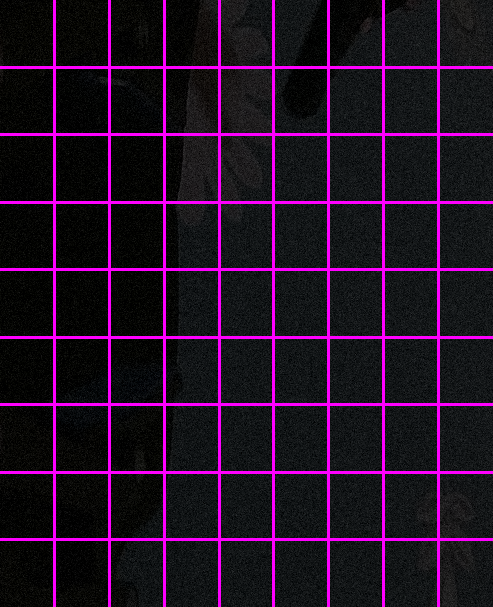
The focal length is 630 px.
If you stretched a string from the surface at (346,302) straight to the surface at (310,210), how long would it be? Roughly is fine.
about 2 inches
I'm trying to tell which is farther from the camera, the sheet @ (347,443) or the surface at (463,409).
the surface at (463,409)
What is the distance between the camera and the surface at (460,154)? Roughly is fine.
about 20 inches
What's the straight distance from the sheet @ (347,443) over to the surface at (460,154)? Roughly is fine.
about 12 inches
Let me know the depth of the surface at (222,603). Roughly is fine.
about 9 inches
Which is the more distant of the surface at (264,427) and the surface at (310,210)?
the surface at (310,210)
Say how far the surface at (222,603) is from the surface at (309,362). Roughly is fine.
about 5 inches
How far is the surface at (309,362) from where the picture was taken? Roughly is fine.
about 11 inches
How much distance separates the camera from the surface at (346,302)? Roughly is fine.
about 13 inches
